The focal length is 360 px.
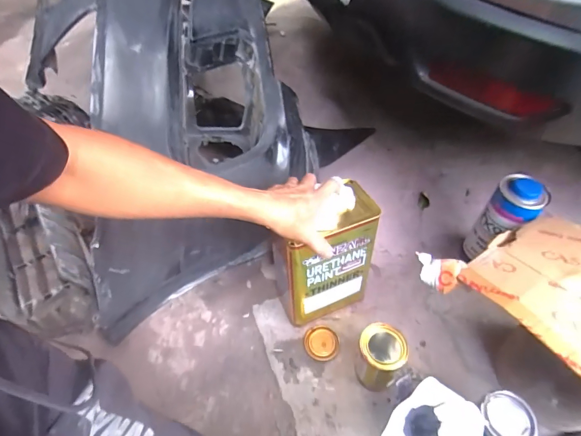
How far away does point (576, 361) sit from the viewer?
1.447ft

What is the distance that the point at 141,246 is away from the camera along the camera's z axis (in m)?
0.649

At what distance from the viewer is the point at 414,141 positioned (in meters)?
1.052

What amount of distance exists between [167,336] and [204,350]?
0.091 m

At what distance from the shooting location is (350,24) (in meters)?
0.688

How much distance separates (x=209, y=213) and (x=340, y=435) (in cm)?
42.9

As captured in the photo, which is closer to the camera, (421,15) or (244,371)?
(421,15)

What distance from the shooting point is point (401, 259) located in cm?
80.0

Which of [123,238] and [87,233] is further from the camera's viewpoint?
[87,233]

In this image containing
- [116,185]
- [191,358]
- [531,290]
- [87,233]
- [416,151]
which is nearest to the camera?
[116,185]

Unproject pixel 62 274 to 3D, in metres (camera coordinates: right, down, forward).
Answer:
(-0.469, 0.117, 0.744)

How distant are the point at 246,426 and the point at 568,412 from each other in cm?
49.1

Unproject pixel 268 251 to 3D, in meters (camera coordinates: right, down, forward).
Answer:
(-0.047, 0.072, 0.772)

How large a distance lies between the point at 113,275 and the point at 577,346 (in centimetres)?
71.1

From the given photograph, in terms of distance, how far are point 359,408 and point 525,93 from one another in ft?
1.778

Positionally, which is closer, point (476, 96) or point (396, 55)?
point (476, 96)

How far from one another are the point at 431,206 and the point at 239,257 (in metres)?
0.487

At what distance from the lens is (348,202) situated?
60.1 cm

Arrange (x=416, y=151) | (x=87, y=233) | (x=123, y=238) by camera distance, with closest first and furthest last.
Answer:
(x=123, y=238)
(x=87, y=233)
(x=416, y=151)

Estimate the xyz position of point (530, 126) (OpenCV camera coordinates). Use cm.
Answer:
(32.6, -12.5, 49.2)

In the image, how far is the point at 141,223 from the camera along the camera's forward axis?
2.077 feet

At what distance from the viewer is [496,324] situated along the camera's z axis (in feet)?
2.201

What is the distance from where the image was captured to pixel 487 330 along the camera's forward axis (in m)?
0.672
